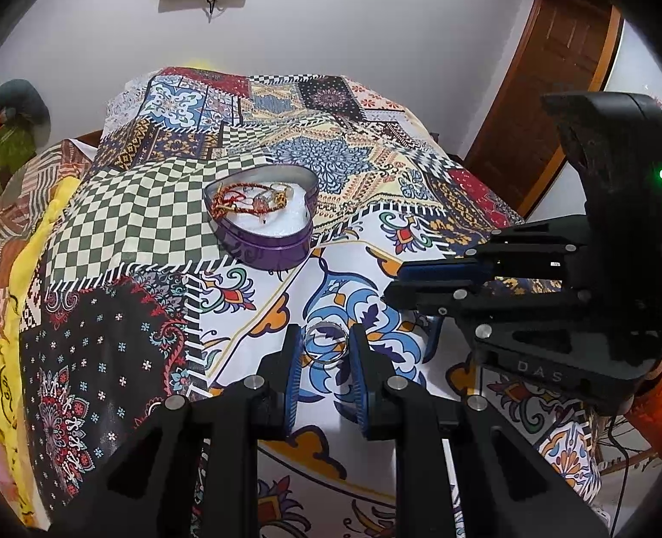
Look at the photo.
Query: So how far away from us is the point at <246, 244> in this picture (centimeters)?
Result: 18.1 cm
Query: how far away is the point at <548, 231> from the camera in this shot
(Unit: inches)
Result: 4.9 in
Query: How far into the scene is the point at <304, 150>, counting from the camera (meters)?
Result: 0.299 m
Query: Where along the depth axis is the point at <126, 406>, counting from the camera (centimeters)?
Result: 10.5 cm
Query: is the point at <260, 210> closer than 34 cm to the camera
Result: yes
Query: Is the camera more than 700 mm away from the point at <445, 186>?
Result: no
